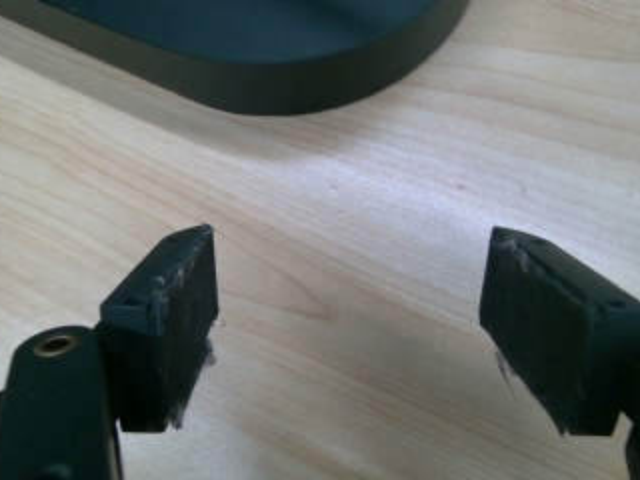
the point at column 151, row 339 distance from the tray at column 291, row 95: 9.9 centimeters
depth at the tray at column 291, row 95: 14.2 centimeters
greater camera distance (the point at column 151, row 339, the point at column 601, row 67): the point at column 601, row 67
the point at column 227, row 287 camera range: 14.2 centimeters
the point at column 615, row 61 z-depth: 15.2 centimeters
